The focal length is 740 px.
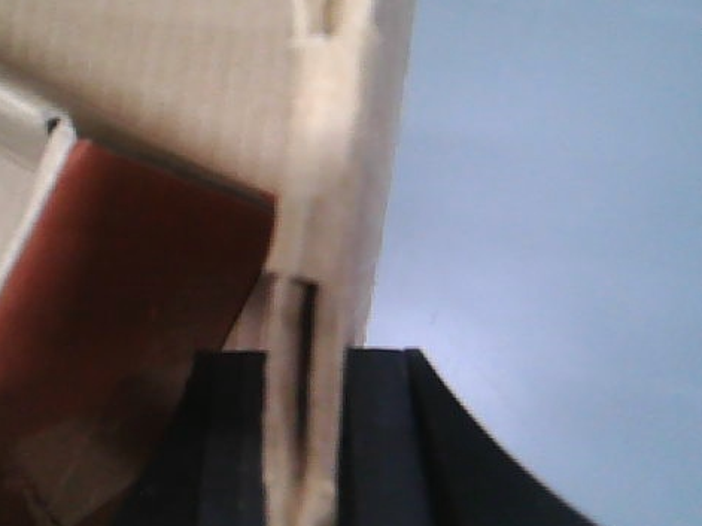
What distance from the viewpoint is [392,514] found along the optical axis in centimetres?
8.4

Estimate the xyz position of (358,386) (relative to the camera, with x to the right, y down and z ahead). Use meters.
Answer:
(0.001, 0.016, 0.100)

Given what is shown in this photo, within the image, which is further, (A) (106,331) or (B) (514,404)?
(B) (514,404)

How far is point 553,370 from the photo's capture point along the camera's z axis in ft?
3.500

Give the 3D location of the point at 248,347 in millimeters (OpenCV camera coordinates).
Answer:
(-33, 27, 237)

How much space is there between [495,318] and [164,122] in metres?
0.946

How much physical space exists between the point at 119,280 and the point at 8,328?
0.028m

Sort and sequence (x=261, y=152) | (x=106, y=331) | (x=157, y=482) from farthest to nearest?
(x=261, y=152) → (x=106, y=331) → (x=157, y=482)

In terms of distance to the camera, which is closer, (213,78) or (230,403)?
(230,403)

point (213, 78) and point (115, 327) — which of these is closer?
point (115, 327)

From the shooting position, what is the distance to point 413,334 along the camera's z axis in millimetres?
1241

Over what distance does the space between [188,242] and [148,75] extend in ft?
0.340

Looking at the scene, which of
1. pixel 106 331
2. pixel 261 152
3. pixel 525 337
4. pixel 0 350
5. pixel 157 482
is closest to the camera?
pixel 157 482

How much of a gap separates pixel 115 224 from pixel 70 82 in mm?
135

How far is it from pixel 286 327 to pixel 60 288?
2.89 inches

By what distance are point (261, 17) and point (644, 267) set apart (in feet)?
3.080

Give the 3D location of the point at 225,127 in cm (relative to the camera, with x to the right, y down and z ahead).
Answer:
(-4.4, -4.8, 25.4)

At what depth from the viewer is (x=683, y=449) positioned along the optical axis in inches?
41.83

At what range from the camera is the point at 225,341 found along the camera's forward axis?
23.4 cm

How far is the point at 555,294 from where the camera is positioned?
1.071 meters

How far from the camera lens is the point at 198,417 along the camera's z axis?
0.098 metres

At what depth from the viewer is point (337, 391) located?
0.320 ft

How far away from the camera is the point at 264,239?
0.747 ft
